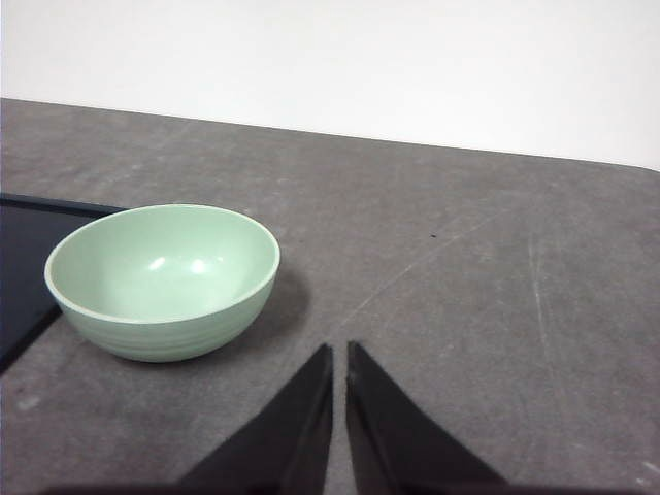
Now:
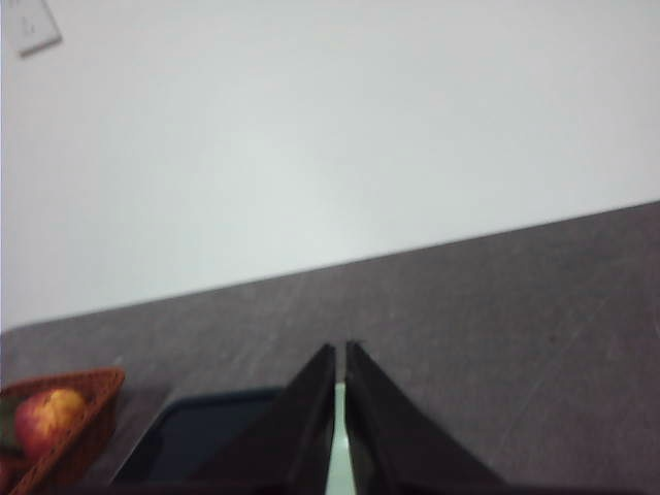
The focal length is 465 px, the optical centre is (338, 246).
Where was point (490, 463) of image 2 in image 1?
[344, 320]
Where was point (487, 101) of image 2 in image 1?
out of view
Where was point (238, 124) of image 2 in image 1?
out of view
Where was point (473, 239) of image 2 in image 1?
[383, 142]
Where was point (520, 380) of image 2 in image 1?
[394, 260]
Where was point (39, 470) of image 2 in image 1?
out of view
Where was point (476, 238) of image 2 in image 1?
[386, 142]
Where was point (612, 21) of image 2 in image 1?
out of view
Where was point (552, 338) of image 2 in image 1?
[434, 235]
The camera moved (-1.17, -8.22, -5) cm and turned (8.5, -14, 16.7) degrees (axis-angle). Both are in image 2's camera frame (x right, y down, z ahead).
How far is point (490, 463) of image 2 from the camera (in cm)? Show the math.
Match in image 1: (344, 320)
Lens distortion: small
With the camera's turn undone = (344, 320) rotated by (-8.5, 14, -16.7) degrees = (495, 374)
Shift in y = 374 − 463 = -89 px
Pixels from centre = 374 − 246 = 128 px
Depth = (focal length × move down − pixels from centre × move ahead) ÷ shift = (465 × (-8.22) − 128 × (-5)) ÷ (-89) = (-3822.3 − (-640)) ÷ (-89) = -3182.3 ÷ (-89) = 35.8 cm
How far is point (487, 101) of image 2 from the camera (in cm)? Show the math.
Match in image 1: out of view, so can't triangulate
Depth ≈ 67.2 cm
